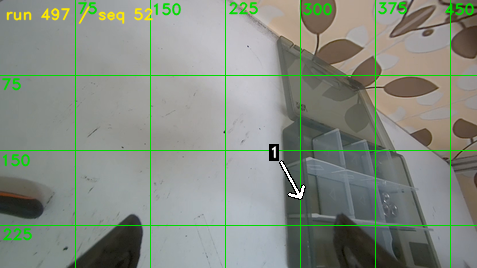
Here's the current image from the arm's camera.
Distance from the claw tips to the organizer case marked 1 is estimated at 0.189 meters.
